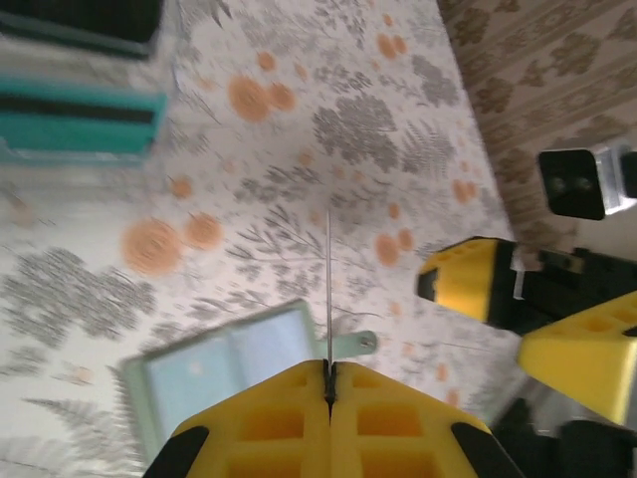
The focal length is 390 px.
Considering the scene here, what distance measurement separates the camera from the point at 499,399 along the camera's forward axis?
20.94 inches

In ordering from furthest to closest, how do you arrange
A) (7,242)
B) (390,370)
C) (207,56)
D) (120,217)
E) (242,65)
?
(390,370)
(242,65)
(207,56)
(120,217)
(7,242)

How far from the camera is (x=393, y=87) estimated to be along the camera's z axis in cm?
53.9

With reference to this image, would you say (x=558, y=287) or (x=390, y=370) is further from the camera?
(x=390, y=370)

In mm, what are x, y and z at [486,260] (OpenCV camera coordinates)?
(110, 14, 258)

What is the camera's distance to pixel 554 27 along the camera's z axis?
25.10 inches

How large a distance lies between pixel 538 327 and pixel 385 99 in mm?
373

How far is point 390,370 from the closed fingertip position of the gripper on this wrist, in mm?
339

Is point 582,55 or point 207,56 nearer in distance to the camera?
point 207,56

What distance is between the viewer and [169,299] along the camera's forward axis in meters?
0.279

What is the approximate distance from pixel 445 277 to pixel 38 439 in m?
0.258

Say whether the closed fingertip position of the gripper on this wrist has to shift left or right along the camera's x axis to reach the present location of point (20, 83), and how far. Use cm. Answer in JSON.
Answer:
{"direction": "left", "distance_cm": 14.5}

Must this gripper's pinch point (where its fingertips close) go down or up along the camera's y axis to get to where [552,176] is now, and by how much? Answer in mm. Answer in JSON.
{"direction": "up", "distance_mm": 71}

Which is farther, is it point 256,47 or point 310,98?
point 310,98

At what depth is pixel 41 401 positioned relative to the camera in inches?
8.63

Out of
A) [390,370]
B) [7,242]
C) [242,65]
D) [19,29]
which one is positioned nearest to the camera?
[19,29]

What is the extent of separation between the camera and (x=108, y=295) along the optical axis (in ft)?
0.833

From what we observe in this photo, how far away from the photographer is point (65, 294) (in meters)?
0.238

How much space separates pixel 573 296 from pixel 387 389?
0.201 metres

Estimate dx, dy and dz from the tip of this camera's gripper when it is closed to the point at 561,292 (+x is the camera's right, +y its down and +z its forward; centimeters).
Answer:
(14.4, -0.2, 14.0)

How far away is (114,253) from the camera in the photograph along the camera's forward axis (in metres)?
0.262

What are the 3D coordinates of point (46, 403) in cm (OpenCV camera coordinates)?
(-15.8, 9.4, 22.0)

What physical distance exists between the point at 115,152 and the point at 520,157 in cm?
68.9

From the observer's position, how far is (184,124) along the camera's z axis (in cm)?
31.8

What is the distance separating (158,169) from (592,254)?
293mm

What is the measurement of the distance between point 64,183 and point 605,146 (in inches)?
12.47

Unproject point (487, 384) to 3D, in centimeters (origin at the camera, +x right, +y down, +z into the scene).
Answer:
(22.4, 19.7, 52.3)
